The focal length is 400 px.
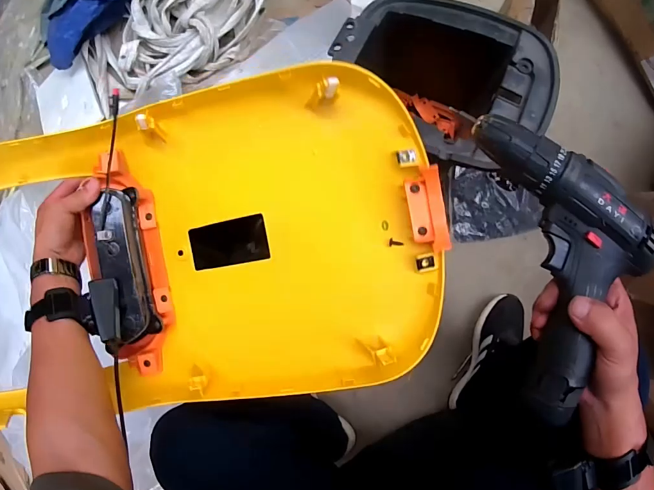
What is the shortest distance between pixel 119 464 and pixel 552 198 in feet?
1.35

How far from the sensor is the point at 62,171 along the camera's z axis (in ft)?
1.34

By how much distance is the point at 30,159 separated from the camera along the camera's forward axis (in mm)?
358

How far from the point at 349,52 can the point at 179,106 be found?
268 mm

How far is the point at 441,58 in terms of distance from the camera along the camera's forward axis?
2.200 ft

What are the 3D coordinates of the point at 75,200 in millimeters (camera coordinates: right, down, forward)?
(-285, -53, 379)

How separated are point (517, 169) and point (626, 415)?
0.726ft

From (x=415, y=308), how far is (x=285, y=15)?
33.13 inches

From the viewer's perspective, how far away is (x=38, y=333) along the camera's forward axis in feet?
1.01

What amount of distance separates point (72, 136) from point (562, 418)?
1.807ft

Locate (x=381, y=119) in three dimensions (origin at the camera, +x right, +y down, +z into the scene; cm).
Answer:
(4.9, -11.4, 34.1)

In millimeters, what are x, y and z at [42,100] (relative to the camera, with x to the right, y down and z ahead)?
(-876, -454, 921)

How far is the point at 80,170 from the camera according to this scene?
0.42 metres

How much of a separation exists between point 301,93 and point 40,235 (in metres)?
0.33

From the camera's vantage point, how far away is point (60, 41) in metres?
0.76

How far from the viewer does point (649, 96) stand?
69.7cm

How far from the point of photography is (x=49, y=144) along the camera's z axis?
0.36m

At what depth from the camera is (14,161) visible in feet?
1.14
